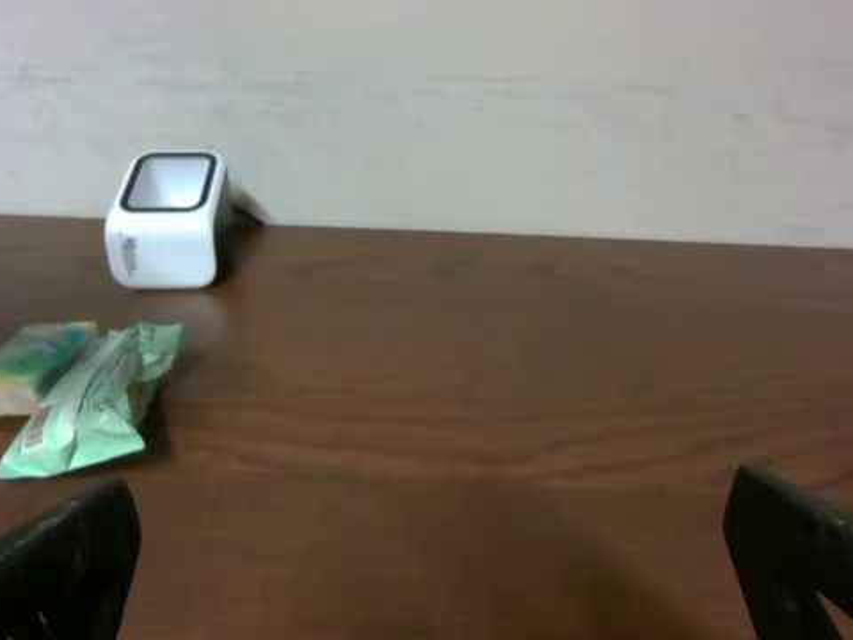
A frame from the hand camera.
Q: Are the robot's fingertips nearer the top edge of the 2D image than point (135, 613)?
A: Yes.
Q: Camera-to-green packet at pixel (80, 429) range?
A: 29.8 cm.
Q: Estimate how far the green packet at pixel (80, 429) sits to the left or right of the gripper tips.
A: Left by 17.8 cm.
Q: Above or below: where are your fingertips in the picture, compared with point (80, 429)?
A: Below.
